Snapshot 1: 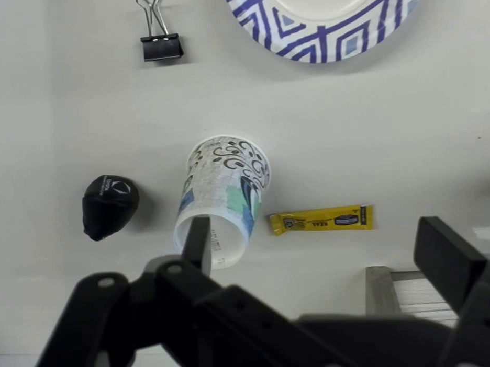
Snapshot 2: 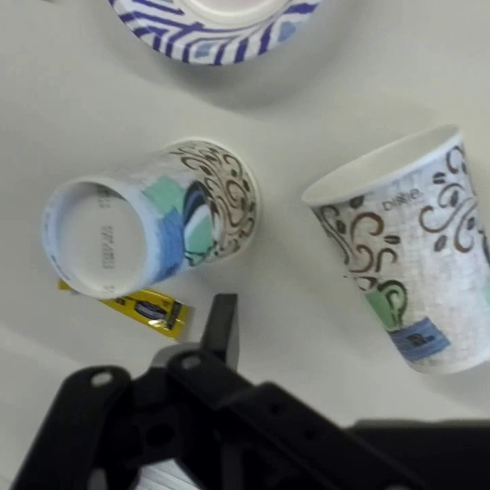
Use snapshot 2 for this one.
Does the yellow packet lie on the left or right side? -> left
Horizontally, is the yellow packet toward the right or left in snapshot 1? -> right
